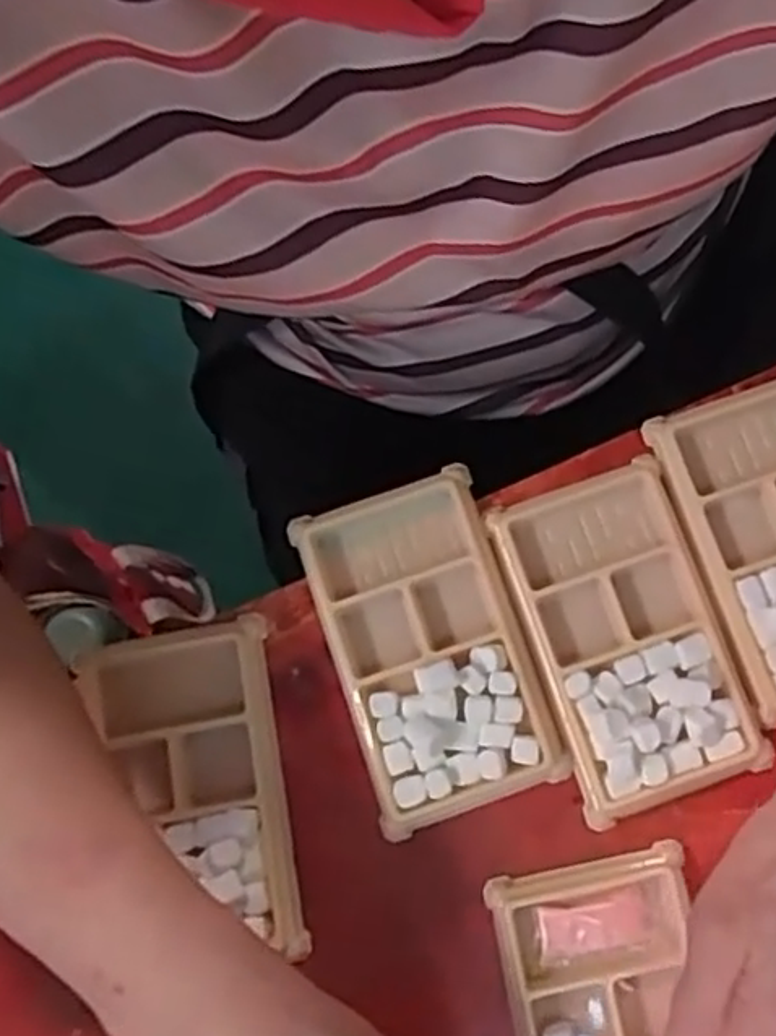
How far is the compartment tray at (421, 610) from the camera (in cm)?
39.7
